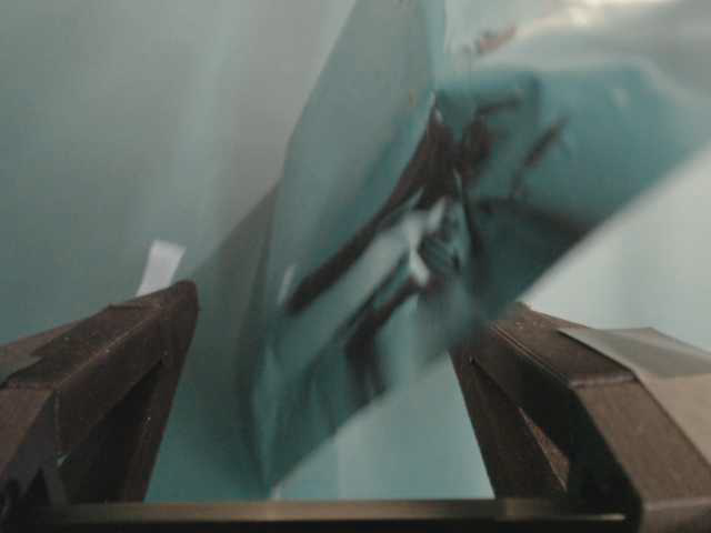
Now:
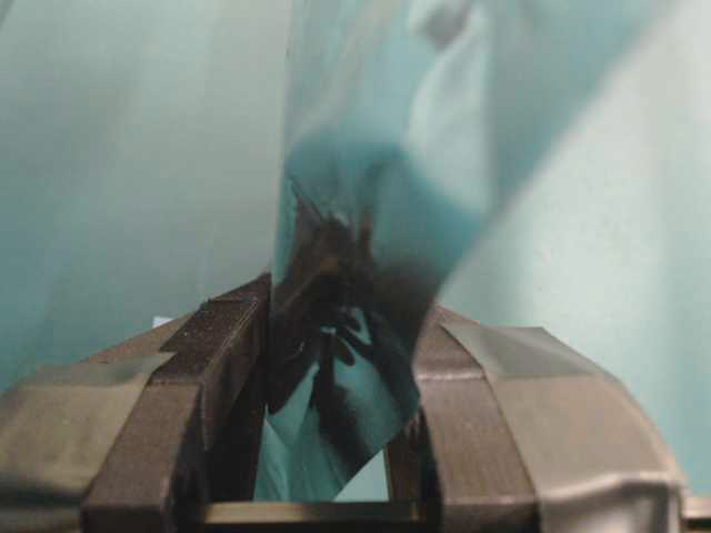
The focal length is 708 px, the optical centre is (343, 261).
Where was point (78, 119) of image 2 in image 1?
[127, 111]
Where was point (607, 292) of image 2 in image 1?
hidden
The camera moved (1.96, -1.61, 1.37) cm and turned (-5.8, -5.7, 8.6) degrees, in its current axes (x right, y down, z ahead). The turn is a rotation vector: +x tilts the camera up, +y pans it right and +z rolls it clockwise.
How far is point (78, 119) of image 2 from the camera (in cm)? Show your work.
Match in image 1: (127, 111)
Lens distortion: small
Corrected for the turn = (127, 111) rotated by (5.8, 5.7, -8.6) degrees = (172, 69)
Disparity in x = 172 - 78 = 94 px
Pixels from centre = 172 - 343 = -171 px
Depth = (focal length × move right - pixels from centre × move ahead) / disparity = (708 × 1.96 - (-171) × 1.37) / 94 = (1387.68 - (-234.27)) / 94 = 1621.95 / 94 = 17.3 cm
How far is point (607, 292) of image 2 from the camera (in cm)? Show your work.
Match in image 1: hidden, so can't triangulate
Depth ≈ 16.5 cm
